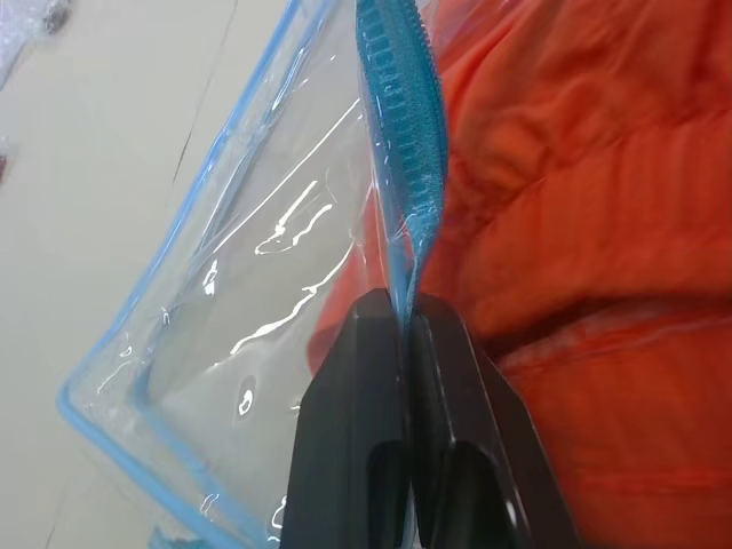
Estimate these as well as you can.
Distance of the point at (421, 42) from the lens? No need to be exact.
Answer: It's roughly 9 centimeters from the lens.
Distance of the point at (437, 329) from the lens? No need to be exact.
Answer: It's roughly 7 centimeters from the lens.
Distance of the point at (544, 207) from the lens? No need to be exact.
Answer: It's roughly 9 centimeters from the lens.
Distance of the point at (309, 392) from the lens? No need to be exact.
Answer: It's roughly 7 centimeters from the lens.
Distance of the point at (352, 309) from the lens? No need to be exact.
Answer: It's roughly 8 centimeters from the lens.
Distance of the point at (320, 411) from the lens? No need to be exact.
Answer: It's roughly 6 centimeters from the lens.
